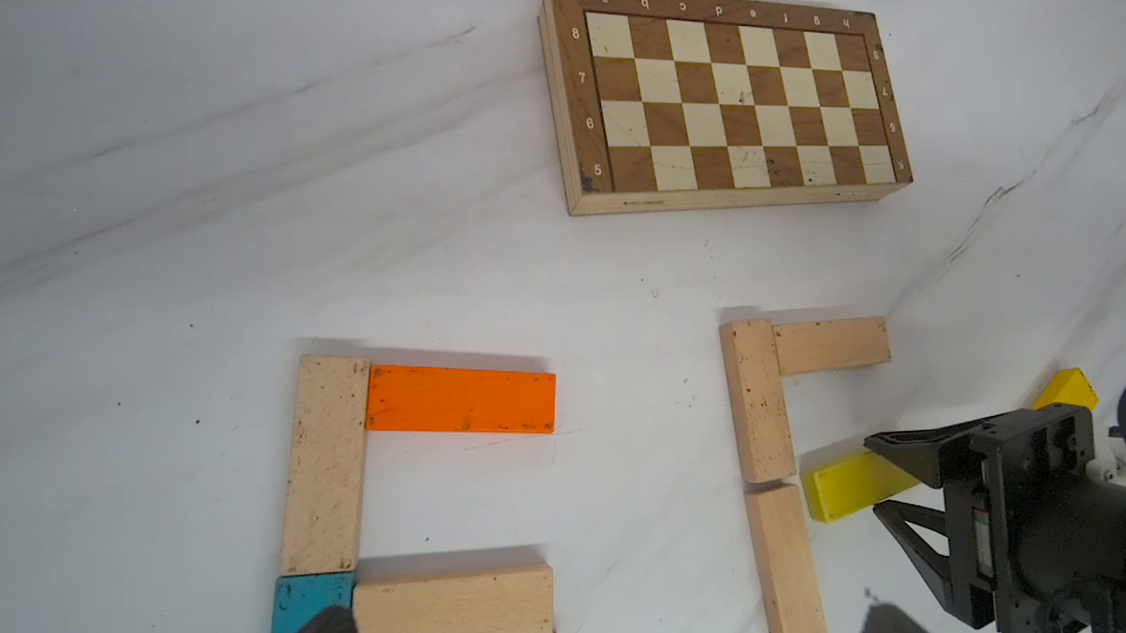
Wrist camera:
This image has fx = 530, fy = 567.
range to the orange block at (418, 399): 25.3 centimeters.
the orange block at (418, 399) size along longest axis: 8.8 centimeters.
